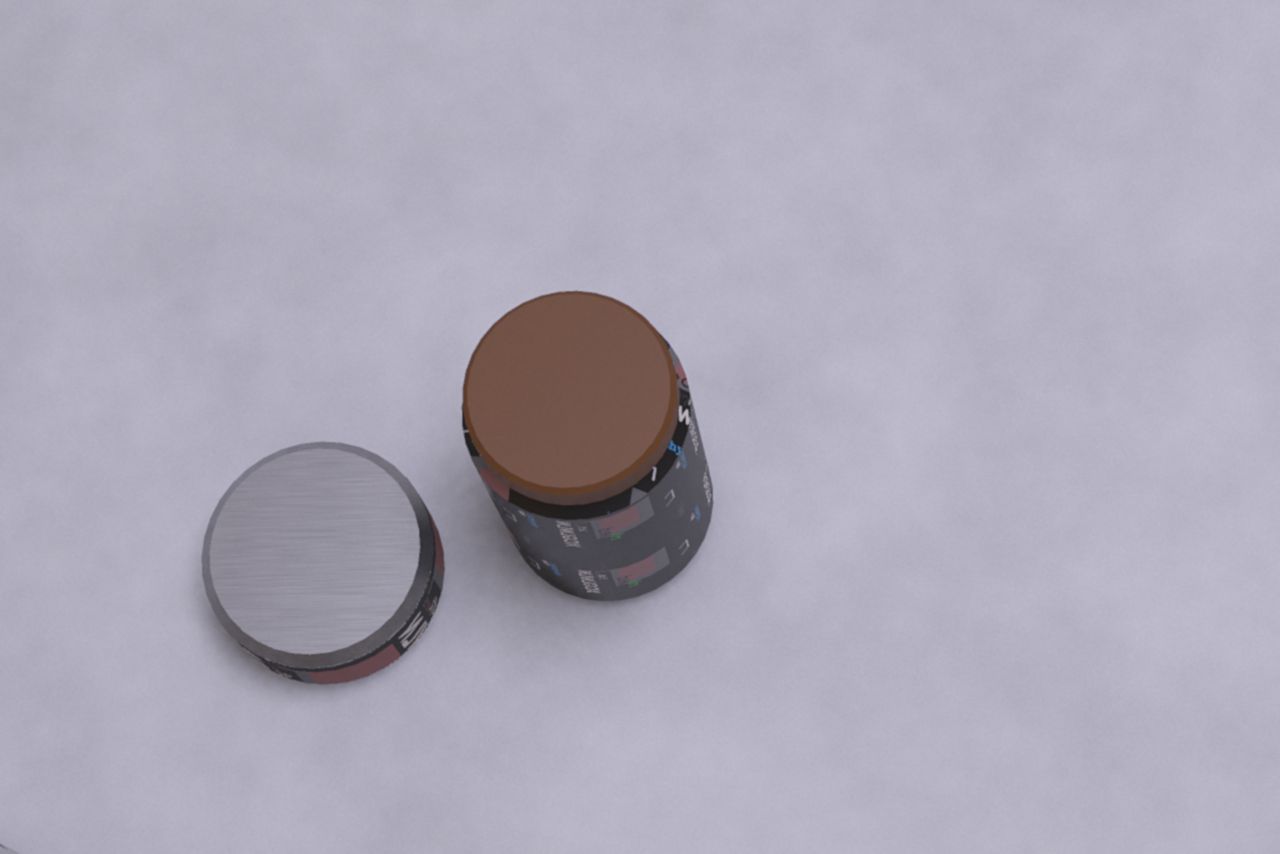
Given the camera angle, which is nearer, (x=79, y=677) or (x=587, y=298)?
(x=587, y=298)

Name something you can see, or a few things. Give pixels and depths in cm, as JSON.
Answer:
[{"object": "can", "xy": [323, 563], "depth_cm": 99.7}]

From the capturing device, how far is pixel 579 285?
105.8 centimetres

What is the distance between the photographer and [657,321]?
3.447ft

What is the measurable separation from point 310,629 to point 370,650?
2.3cm

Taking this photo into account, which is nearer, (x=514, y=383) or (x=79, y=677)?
(x=514, y=383)

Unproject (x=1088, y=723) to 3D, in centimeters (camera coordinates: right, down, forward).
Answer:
(16.0, 10.6, 98.7)

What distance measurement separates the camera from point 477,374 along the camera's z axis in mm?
910

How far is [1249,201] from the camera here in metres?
1.04

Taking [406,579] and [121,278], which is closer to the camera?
[406,579]

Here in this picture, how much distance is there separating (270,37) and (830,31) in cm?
22.3

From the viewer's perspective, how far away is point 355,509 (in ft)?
3.29

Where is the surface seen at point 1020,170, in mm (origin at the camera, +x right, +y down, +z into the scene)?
(145, -98, 1056)

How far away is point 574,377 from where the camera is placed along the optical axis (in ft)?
2.97

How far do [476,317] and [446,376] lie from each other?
2.6cm

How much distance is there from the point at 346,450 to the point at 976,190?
259 mm

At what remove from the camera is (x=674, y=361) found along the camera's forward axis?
3.031ft

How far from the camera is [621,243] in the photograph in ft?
3.48
